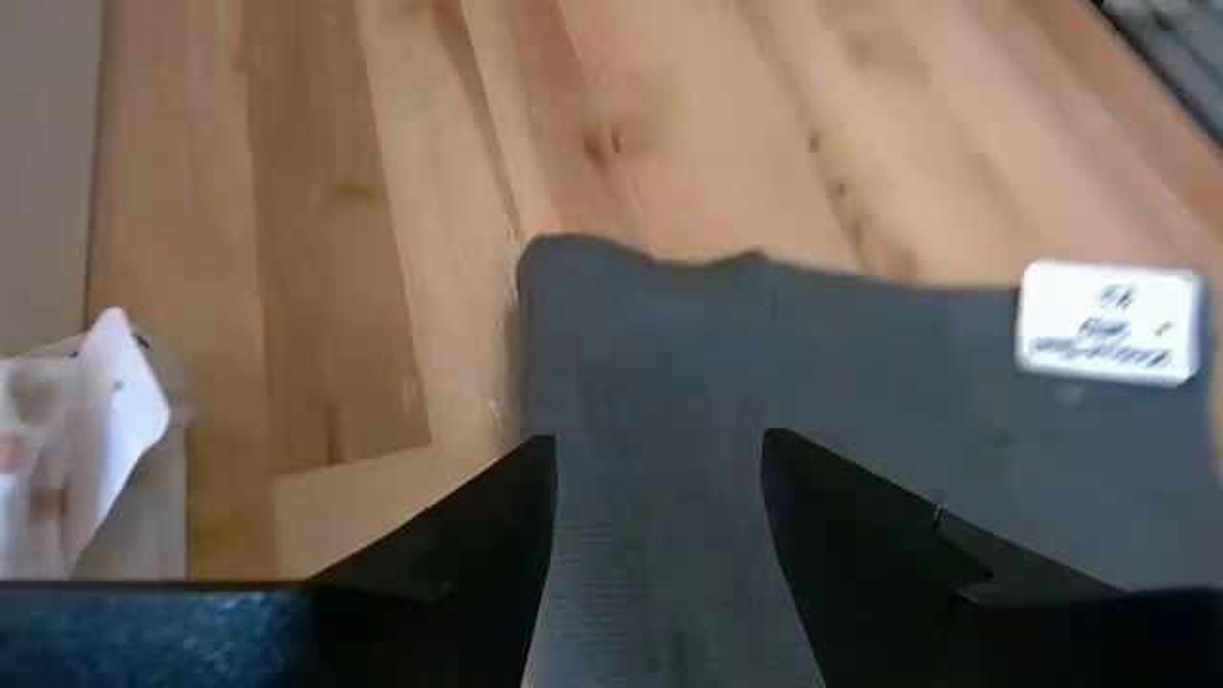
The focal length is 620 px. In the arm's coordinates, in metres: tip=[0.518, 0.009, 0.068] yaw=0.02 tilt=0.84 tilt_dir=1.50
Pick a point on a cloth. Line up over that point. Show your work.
Cloth: at (685, 356)
Going straight down, the gripper lands at: (627, 539)
Error right in the picture ≈ 0.019 m
Error up in the picture ≈ 0.059 m
Picture right, in the arm's axes = (cos(yaw), sin(yaw)) = (cos(0.02), sin(0.02)) = (1.000, 0.020)
Picture up, in the arm's axes = (-sin(yaw), cos(yaw)) = (-0.020, 1.000)
Move = error right · picture right + error up · picture up = 0.019 · (1.000, 0.020) + 0.059 · (-0.020, 1.000) = (0.018, 0.059) m
Target = tip + move = (0.518, 0.009) + (0.018, 0.059) = (0.536, 0.068) m
Length of the move = √(0.018² + 0.059²) = 0.062 m
Lined up before the move (within 0.02 m)? 0.062 ≥ 0.02, so no
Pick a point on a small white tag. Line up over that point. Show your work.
Small white tag: at (1105, 327)
Going straight down, the gripper lands at: (627, 539)
Error right in the picture ≈ 0.184 m
Error up in the picture ≈ 0.082 m
Picture right, in the arm's axes = (cos(yaw), sin(yaw)) = (cos(0.02), sin(0.02)) = (1.000, 0.020)
Picture up, in the arm's axes = (-sin(yaw), cos(yaw)) = (-0.020, 1.000)
Move = error right · picture right + error up · picture up = 0.184 · (1.000, 0.020) + 0.082 · (-0.020, 1.000) = (0.182, 0.086) m
Target = tip + move = (0.518, 0.009) + (0.182, 0.086) = (0.700, 0.095) m
Length of the move = √(0.182² + 0.086²) = 0.201 m
Lined up before the move (within 0.02 m)? 0.201 ≥ 0.02, so no
